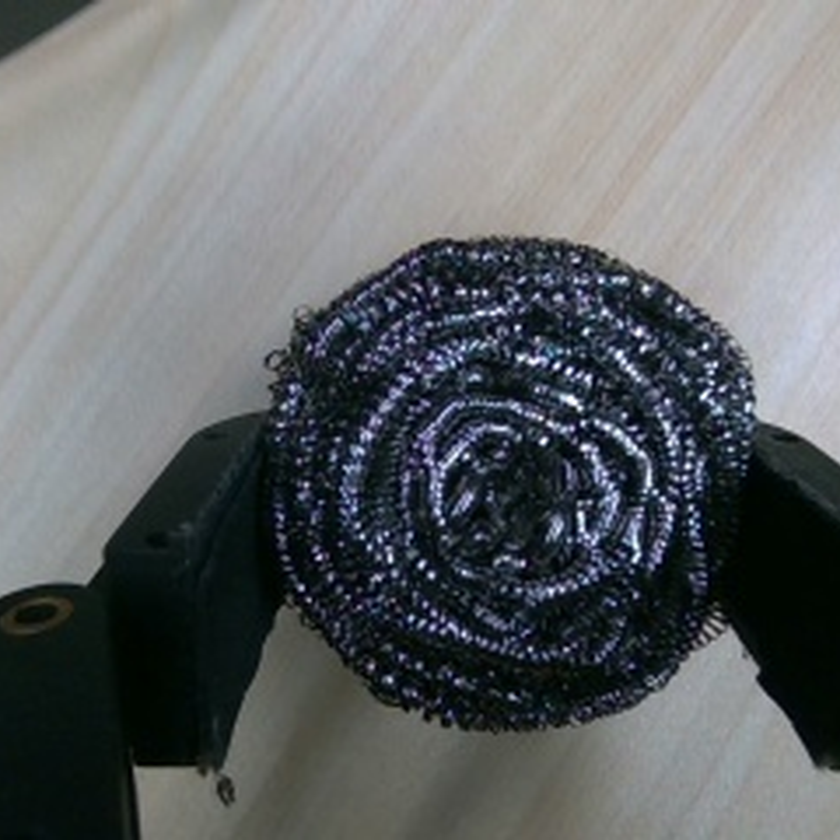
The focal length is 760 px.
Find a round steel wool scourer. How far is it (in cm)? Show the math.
Pixel: (512, 411)
Opposite edges: (511, 239), (511, 726)
Size in pixels = 726 − 239 = 487 px
Physical size ≈ 4.9 cm
Distance from the camera = focal length × physical size ÷ size in pixels = 760 × 4.9 ÷ 487 = 7.6 cm
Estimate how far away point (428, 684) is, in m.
0.08
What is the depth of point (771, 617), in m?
0.08
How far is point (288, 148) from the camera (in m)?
0.13
